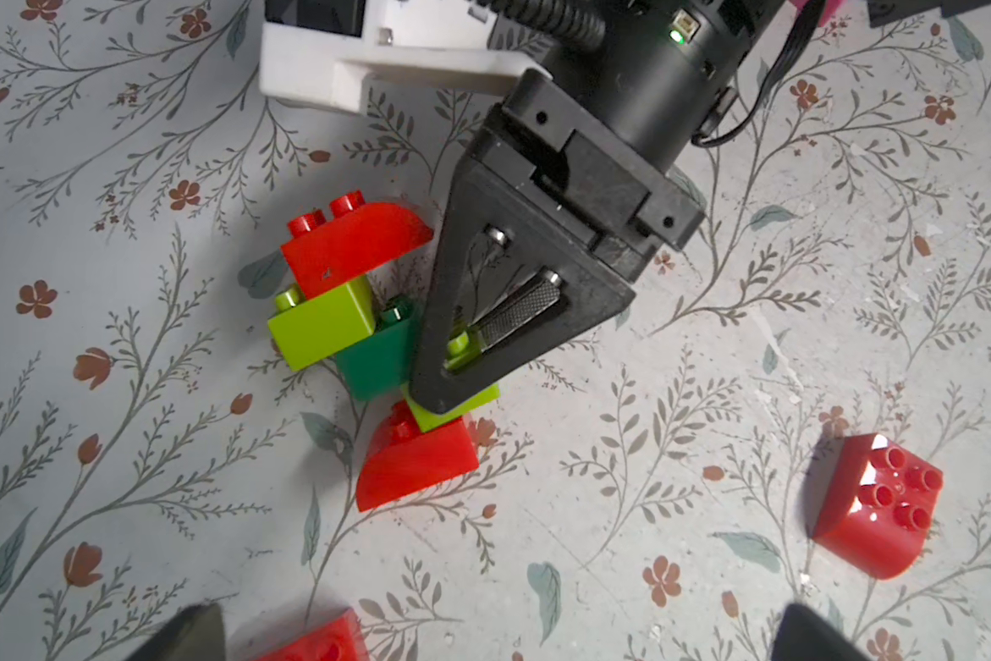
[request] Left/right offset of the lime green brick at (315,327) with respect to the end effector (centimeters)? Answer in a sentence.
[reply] It comes to 5.9 centimetres to the left.
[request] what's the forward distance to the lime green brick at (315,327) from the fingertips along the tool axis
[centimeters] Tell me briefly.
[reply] 10.7 centimetres.
